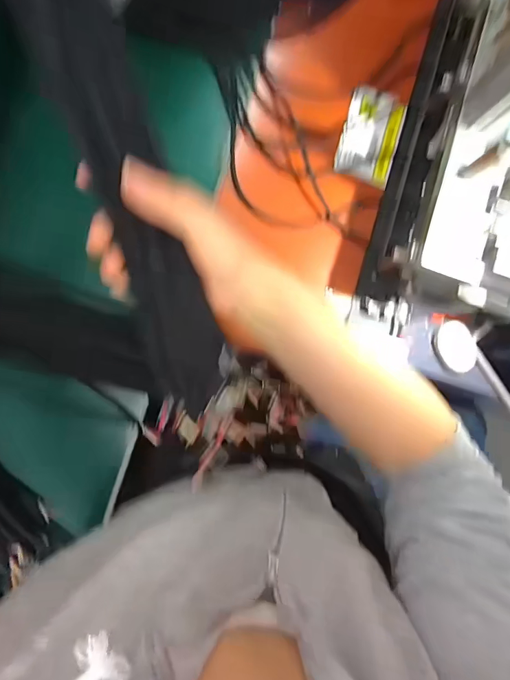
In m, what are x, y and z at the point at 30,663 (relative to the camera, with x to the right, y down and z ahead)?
(-0.093, 0.134, 0.164)

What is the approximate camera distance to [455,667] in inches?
8.13

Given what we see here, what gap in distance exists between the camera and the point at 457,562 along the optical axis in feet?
0.78

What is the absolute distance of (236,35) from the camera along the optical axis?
378mm

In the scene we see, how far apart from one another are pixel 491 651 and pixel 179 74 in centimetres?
47.6

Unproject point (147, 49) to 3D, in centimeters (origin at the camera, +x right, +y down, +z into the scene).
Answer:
(-9.5, -25.8, 35.1)

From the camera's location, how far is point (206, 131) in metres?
0.36

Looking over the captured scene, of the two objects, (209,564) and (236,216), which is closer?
(209,564)

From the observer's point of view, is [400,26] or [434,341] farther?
[434,341]

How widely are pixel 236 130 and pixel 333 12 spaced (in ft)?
0.53

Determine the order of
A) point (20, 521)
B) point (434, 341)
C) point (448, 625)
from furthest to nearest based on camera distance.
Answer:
1. point (434, 341)
2. point (20, 521)
3. point (448, 625)

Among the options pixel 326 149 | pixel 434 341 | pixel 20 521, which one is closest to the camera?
pixel 20 521

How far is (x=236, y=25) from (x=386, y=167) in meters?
0.20

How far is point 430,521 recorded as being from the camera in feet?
0.85

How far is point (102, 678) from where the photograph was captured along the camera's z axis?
15.3 cm

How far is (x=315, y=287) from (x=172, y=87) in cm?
22.1

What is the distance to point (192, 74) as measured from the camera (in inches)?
14.41

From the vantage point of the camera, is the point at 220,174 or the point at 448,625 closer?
the point at 448,625

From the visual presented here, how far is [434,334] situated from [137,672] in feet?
1.58

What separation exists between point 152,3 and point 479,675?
20.89 inches

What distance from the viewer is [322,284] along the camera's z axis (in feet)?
1.22

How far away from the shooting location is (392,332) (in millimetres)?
378

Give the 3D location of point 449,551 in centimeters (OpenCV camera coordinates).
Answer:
(11.9, 13.0, 24.3)
